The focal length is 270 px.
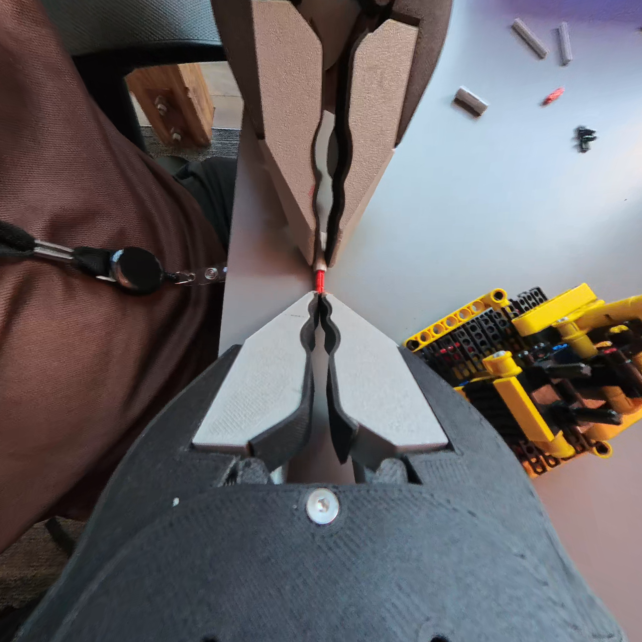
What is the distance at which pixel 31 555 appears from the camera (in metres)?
0.71

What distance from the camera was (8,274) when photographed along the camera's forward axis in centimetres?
13.2

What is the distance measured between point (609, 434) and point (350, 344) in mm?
108

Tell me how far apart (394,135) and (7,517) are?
0.28 metres

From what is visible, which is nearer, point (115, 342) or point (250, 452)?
point (250, 452)

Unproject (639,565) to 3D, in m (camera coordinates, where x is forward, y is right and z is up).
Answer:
(0.130, 0.154, -0.118)

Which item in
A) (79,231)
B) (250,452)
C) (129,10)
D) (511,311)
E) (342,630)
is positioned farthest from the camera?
(129,10)

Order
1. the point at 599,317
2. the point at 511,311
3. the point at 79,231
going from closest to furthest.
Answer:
the point at 599,317, the point at 511,311, the point at 79,231

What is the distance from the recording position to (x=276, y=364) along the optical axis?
0.09 metres

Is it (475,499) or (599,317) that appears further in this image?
(599,317)

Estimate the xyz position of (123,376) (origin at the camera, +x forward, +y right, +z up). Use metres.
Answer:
(0.174, -0.127, -0.036)

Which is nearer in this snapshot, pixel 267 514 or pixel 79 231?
pixel 267 514

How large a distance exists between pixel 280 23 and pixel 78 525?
112.4 centimetres

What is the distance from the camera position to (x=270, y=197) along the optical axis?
6.67 inches

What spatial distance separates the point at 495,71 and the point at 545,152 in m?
0.08

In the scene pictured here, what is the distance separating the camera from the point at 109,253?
0.534ft

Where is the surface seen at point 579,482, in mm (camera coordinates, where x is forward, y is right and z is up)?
(138, 132, -83)

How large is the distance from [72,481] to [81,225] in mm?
158

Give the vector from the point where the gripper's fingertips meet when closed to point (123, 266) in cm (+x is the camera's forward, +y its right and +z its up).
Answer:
(1.2, -12.0, 1.9)

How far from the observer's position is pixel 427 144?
185 millimetres

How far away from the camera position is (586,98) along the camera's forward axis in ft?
0.66

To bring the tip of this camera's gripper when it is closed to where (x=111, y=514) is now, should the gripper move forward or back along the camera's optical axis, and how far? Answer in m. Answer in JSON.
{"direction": "back", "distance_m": 0.101}

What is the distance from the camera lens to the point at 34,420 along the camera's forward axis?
5.61 inches

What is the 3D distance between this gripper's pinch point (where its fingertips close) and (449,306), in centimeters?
7.6

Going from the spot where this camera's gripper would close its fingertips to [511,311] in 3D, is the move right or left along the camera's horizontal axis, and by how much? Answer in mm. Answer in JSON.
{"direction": "right", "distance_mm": 91}

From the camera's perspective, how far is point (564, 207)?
0.582 feet

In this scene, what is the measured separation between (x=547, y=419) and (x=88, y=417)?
0.764 ft
